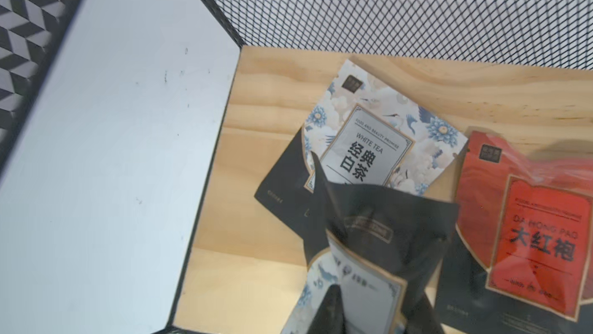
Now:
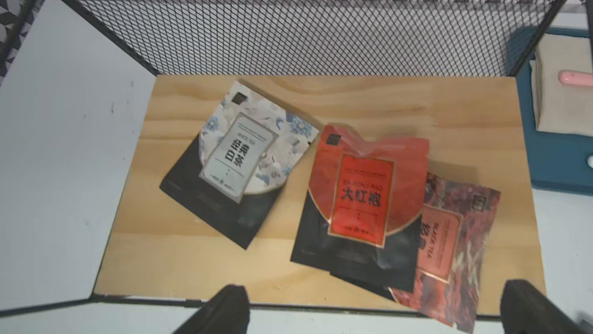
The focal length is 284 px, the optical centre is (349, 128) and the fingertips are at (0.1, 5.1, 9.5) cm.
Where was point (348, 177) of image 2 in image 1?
[521, 212]
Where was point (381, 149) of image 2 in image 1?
[568, 176]
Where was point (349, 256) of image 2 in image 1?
[522, 326]
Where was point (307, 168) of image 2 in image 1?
[448, 189]
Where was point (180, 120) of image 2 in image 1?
[274, 108]
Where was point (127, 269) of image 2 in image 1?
[214, 298]
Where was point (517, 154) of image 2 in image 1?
out of view
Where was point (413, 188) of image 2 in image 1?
out of view
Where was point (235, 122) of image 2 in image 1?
[350, 117]
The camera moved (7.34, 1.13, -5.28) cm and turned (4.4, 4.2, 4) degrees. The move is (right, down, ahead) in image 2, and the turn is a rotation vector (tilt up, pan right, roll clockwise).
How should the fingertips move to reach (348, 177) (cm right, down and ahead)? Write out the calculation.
In image 1: (521, 212)
Lens distortion: small
Without the rotation = (521, 212) rotated by (-4.4, -4.2, -4) degrees = (503, 221)
Shift in x = 503 - 348 = 155 px
Pixels from centre = 503 - 349 = 154 px
Depth = (focal length · move right - pixels from centre · move ahead) / shift = (284 · 7.34 - 154 · (-5.28)) / 155 = (2084.56 - (-813.12)) / 155 = 2897.68 / 155 = 18.7 cm
Right of the camera ≈ -0.1 cm
Down from the camera ≈ 3.0 cm
From the fingertips = (right, down, depth) - fingertips = (-0.1, 3.0, 18.7) - (0.1, 5.1, 9.5) = (-0.2, -2.1, 9.2) cm
Is that point where the fingertips would close? no
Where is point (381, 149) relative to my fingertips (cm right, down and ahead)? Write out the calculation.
In image 1: (568, 176)
Lens distortion: small
Without the rotation = (568, 176) rotated by (-4.4, -4.2, -4) degrees = (543, 181)
Shift in x = 543 - 381 = 162 px
Pixels from centre = 543 - 349 = 194 px
Depth = (focal length · move right - pixels from centre · move ahead) / shift = (284 · 7.34 - 194 · (-5.28)) / 162 = (2084.56 - (-1024.32)) / 162 = 3108.88 / 162 = 19.2 cm
Right of the camera = (x - centre x) · depth / focal length = (381 - 349) · 19.2 / 284 = 2.2 cm
Down from the camera = (y - centre y) · depth / focal length = (149 - 128) · 19.2 / 284 = 1.4 cm
From the fingertips = (right, down, depth) - fingertips = (2.2, 1.4, 19.2) - (0.1, 5.1, 9.5) = (2.1, -3.7, 9.7) cm
Is that point where the fingertips would close? no
